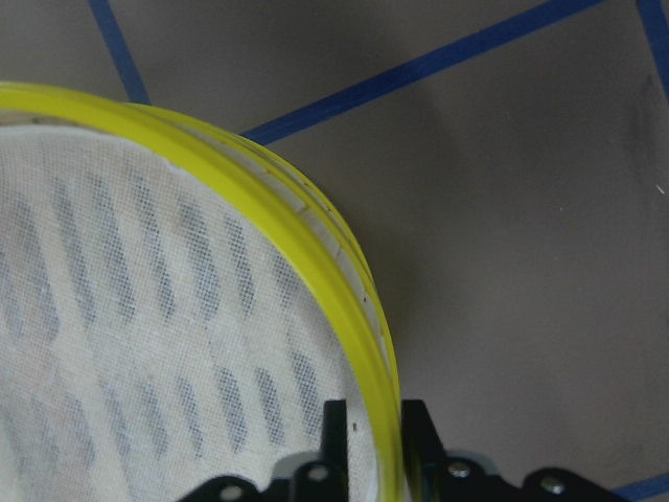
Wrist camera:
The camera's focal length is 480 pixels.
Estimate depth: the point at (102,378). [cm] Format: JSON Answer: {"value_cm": 16.8}
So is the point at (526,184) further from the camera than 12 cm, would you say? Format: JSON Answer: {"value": true}
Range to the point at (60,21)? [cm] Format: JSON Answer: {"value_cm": 24.3}
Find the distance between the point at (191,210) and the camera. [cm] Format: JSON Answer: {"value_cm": 14.7}
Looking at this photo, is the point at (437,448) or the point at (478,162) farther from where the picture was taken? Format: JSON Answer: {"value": "point at (478,162)"}
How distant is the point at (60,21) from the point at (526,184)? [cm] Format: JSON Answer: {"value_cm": 24.7}
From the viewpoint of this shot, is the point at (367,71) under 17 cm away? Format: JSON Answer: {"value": false}
